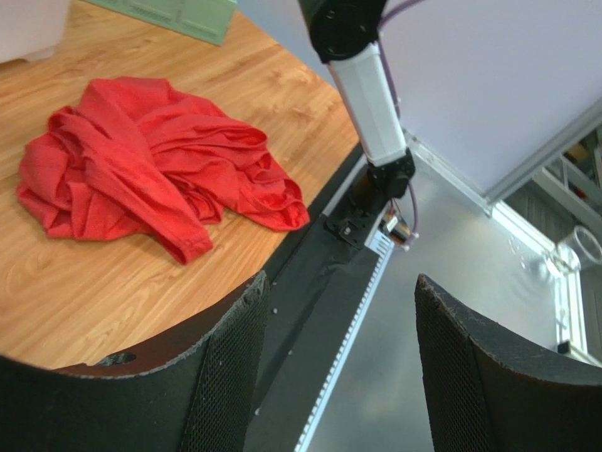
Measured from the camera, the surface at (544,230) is two hundred sixty centimetres away.
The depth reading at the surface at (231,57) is seventy-seven centimetres.
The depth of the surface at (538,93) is seventy-three centimetres.
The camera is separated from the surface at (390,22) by seventy-eight centimetres.
